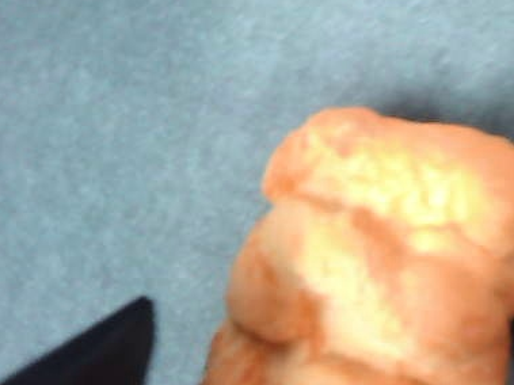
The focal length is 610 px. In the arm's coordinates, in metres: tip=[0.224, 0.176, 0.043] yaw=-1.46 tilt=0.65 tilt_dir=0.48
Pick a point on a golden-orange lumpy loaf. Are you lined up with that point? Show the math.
Golden-orange lumpy loaf: pixel (372, 305)
Going straight down, the gripper lands at: (335, 314)
Gap right in the image ≈ 0.012 m
Gap up in the image ≈ 0.002 m
Image right, in the arm's axes = (cos(yaw), sin(yaw)) = (cos(-1.46), sin(-1.46)) = (0.111, -0.994)
Image up, in the arm's axes = (-sin(yaw), cos(yaw)) = (0.994, 0.111)
Move = gap right × image right + gap up × image up = 0.012 × (0.111, -0.994) + 0.002 × (0.994, 0.111) = (0.003, -0.012) m
New position = tip + move = (0.224, 0.176) + (0.003, -0.012) = (0.227, 0.164) m
Length of the move = √(0.003² + (-0.012)²) = 0.012 m
Lined up (within 0.02 m)? 0.012 < 0.02, so yes
